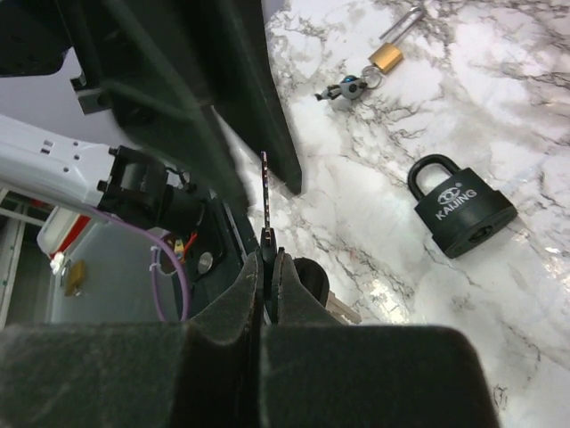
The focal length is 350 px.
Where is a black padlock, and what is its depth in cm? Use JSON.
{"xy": [459, 209], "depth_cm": 25.3}
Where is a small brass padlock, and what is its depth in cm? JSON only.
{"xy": [385, 55], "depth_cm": 37.9}
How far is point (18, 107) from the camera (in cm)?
59.6
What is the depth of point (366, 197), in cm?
34.4
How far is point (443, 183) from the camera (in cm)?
27.1
